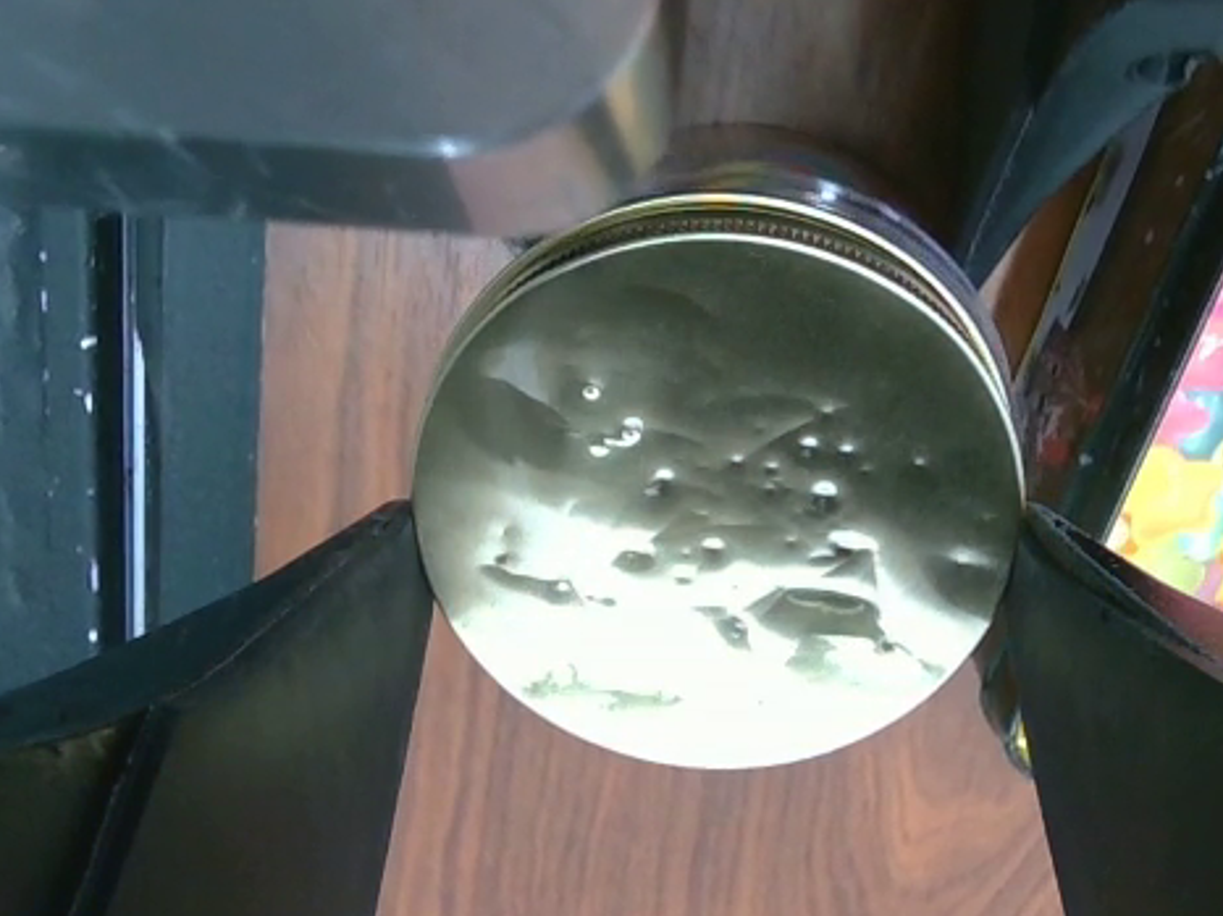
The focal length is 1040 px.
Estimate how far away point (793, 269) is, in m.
0.124
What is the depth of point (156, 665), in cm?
8.8
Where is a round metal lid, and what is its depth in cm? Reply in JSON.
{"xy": [720, 492], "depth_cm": 13.6}
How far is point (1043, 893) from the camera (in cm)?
26.7
